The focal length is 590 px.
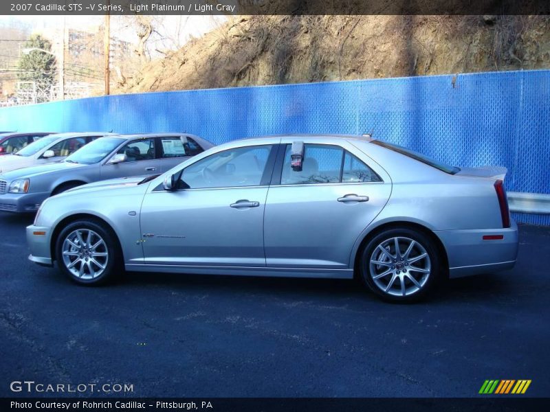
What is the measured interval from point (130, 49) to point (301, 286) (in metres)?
37.3

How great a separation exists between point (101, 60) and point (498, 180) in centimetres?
5766

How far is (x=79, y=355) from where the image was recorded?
4328mm

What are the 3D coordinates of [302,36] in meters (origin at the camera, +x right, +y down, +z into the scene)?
(0.90, -5.47, 19.00)

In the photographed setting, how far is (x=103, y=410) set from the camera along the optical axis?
3.58 m

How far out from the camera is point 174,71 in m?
25.1

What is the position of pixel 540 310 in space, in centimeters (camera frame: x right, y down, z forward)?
(239, 94, 529)

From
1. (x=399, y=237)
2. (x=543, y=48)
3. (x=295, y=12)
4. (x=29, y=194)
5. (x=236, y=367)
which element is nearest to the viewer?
(x=236, y=367)

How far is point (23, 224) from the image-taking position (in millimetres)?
10102

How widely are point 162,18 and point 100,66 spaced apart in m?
27.1

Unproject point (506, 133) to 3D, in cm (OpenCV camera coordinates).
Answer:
(392, -123, 998)

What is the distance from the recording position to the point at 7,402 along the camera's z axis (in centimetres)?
368

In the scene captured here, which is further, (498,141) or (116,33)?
(116,33)

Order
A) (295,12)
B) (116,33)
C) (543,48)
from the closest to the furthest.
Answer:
(543,48)
(295,12)
(116,33)

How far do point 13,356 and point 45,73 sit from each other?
70.0m

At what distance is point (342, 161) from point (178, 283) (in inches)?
86.5

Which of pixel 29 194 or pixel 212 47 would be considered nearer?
pixel 29 194

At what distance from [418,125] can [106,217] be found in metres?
7.00

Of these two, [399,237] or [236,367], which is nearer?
[236,367]

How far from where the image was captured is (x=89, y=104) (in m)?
21.8

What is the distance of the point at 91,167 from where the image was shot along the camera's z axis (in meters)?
9.90

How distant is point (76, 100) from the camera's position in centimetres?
2288

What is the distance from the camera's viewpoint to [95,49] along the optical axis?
5619 cm
